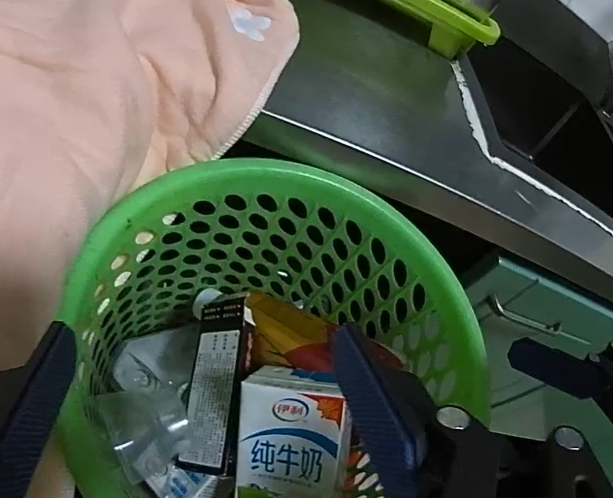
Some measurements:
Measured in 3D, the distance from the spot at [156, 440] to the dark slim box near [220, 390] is 5.5 centimeters.
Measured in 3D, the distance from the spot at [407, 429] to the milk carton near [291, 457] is 18.6 centimeters.
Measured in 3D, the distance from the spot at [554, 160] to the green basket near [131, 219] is 82.8 centimeters.
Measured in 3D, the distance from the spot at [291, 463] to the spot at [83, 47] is 27.4 centimeters.
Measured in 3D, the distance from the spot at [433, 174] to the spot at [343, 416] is 18.1 centimeters.
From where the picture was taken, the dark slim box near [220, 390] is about 28.2 centimeters away.
